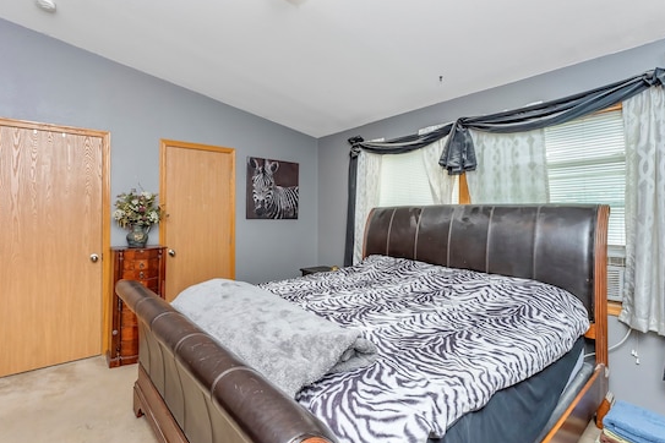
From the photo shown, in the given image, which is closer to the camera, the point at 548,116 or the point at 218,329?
the point at 218,329

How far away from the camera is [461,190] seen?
309 centimetres

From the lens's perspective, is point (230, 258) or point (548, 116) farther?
point (230, 258)

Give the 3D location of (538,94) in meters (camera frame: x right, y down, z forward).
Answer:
(1.56, -0.98, 2.61)

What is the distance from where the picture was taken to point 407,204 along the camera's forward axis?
350 cm

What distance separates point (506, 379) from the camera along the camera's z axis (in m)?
1.28

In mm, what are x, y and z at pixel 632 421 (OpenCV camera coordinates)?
(1625, 1084, 1960)

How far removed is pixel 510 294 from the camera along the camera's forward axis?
6.65ft

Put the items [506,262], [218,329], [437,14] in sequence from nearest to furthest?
1. [218,329]
2. [437,14]
3. [506,262]

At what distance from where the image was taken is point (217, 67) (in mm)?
2930

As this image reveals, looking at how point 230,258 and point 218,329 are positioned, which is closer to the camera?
point 218,329

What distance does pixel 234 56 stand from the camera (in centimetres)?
273

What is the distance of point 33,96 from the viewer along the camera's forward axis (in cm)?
260

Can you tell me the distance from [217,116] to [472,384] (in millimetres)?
3540

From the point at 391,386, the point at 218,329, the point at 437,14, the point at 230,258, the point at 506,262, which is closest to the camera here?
the point at 391,386

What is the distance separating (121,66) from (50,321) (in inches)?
94.8

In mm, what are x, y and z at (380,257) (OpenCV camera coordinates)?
(434, 328, 3137)

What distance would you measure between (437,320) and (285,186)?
298 cm

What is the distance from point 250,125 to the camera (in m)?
3.94

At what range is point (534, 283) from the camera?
7.29 feet

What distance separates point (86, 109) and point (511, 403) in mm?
3715

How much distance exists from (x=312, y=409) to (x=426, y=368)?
0.43 meters

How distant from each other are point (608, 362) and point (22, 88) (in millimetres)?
4791
